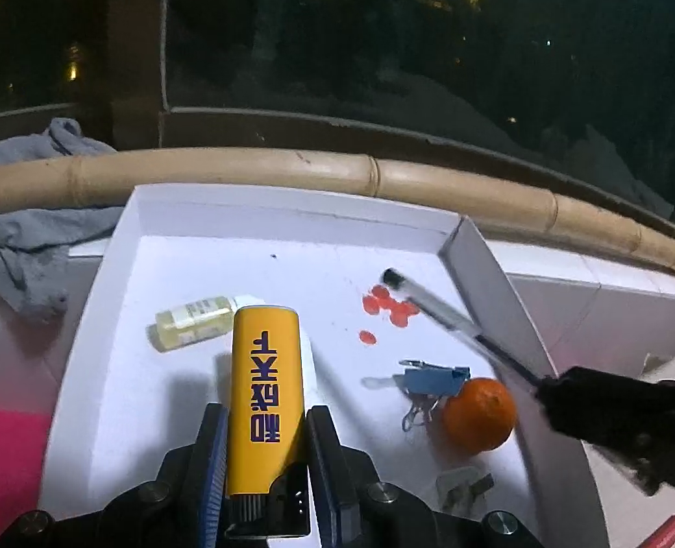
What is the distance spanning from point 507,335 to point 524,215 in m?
0.154

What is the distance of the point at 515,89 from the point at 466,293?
0.746 ft

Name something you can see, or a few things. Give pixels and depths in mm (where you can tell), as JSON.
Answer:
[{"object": "white tray", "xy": [204, 223], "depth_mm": 271}, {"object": "small yellow bottle", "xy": [191, 320], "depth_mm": 197}, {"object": "pen", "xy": [451, 314]}, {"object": "yellow lighter", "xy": [266, 398], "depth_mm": 114}, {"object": "bamboo pole", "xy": [204, 171], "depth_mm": 259}]

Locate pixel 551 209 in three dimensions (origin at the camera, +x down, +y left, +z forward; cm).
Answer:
(-7.0, -21.6, 36.1)

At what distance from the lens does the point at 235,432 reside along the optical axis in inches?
4.17

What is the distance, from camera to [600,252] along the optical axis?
432 mm

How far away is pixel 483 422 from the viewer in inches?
7.29

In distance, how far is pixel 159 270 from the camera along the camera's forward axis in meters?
0.244

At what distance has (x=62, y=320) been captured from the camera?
267mm

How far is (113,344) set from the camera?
0.193m

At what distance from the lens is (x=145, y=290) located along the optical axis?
228 millimetres

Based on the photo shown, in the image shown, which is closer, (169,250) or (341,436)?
(341,436)

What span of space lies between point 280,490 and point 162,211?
218 millimetres

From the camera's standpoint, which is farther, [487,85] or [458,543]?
[487,85]

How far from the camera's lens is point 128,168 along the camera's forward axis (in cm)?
24.5

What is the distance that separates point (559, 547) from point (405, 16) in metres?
0.391

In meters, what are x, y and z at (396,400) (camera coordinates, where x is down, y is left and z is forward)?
(0.069, -0.034, 0.215)

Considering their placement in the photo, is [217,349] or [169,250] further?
[169,250]
